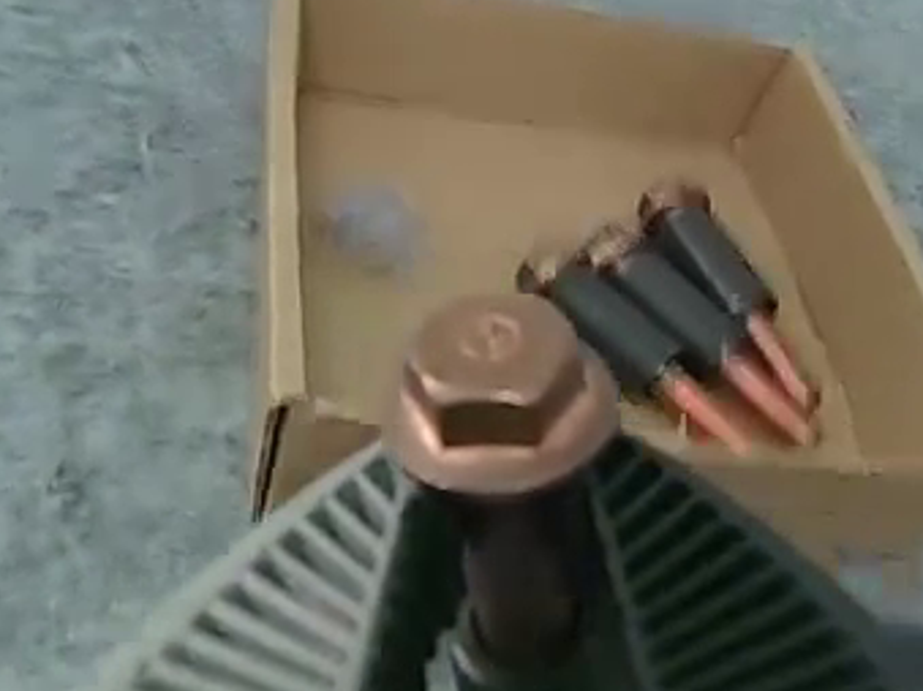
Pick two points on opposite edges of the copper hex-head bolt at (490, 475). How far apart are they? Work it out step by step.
Real size ≈ 3.0 cm
Opposite edges: (467, 590), (528, 297)
Size in pixels = √((528 − 467)² + (590 − 297)²) = 299 px
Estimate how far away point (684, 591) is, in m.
0.093
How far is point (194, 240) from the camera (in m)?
0.326
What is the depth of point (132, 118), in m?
0.352
